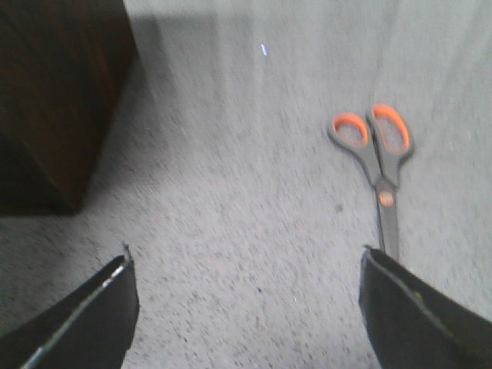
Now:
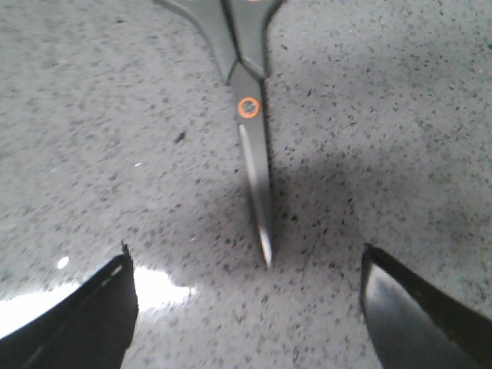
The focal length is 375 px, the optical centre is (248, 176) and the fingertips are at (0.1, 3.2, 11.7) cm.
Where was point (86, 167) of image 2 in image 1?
[280, 209]
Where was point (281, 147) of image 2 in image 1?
[404, 225]
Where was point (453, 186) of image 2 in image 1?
out of view
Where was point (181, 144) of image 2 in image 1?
[339, 211]
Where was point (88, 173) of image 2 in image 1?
[280, 211]
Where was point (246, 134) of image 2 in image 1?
[383, 213]
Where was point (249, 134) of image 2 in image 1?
[385, 214]
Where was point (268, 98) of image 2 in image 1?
[398, 200]
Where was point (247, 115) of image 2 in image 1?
[385, 203]
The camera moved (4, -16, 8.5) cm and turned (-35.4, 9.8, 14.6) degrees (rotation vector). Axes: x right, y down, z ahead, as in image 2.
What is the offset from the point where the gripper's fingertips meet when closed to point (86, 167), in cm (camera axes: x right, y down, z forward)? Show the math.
Same point in image 1: (280, 209)
Lens distortion: small
Corrected for the turn = (280, 209) rotated by (35.4, -9.8, -14.6) degrees = (189, -44)
Parallax in y = -44 − 167 = -211 px
Pixels from centre = -44 − 176 = -220 px
Depth = (focal length × move down − pixels from centre × move ahead) ÷ parallax = (375 × (-16) − (-220) × 8.5) ÷ (-211) = (-6000 − (-1870)) ÷ (-211) = -4130 ÷ (-211) = 19.6 cm
Right of the camera = (x − centre x) × depth ÷ focal length = (86 − 248) × 19.6 ÷ 375 = -8.5 cm
Down from the camera = (y − centre y) × depth ÷ focal length = (167 − 176) × 19.6 ÷ 375 = -0.5 cm
Offset = (right, down, depth) − fingertips = (-8.5, -0.5, 19.6) − (0.1, 3.2, 11.7) = (-8.6, -3.7, 7.9) cm
Would the fingertips close on that exact spot? no
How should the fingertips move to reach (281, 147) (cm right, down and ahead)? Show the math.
Same point in image 1: (404, 225)
Lens distortion: small
Corrected for the turn = (404, 225) rotated by (35.4, -9.8, -14.6) degrees = (325, -56)
Parallax in y = -56 − 147 = -203 px
Pixels from centre = -56 − 176 = -232 px
Depth = (focal length × move down − pixels from centre × move ahead) ÷ parallax = (375 × (-16) − (-232) × 8.5) ÷ (-203) = (-6000 − (-1972)) ÷ (-203) = -4028 ÷ (-203) = 19.8 cm
Right of the camera = (x − centre x) × depth ÷ focal length = (281 − 248) × 19.8 ÷ 375 = 1.7 cm
Down from the camera = (y − centre y) × depth ÷ focal length = (147 − 176) × 19.8 ÷ 375 = -1.5 cm
Offset = (right, down, depth) − fingertips = (1.7, -1.5, 19.8) − (0.1, 3.2, 11.7) = (1.6, -4.7, 8.1) cm
Would the fingertips close on that exact spot? no
